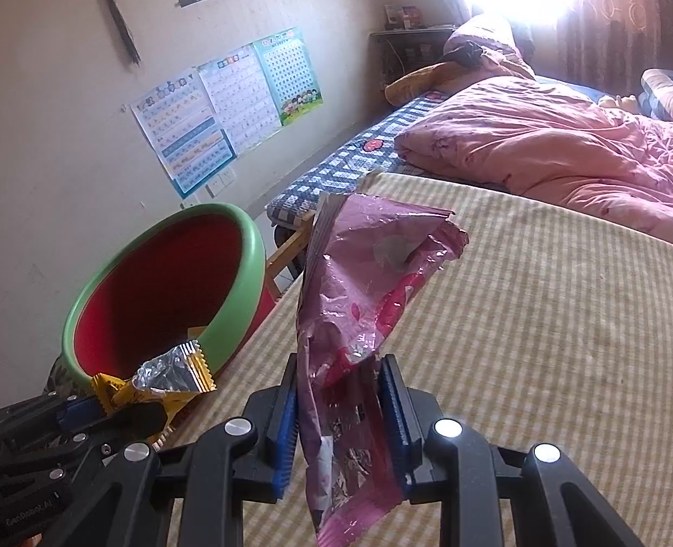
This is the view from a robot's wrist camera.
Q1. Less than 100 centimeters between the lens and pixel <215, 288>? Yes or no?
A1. Yes.

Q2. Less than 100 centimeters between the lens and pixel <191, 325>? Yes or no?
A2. Yes.

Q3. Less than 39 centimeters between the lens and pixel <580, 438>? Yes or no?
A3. Yes.

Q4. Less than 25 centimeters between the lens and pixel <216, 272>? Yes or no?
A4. No.

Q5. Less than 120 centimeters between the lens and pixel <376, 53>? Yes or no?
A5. No.

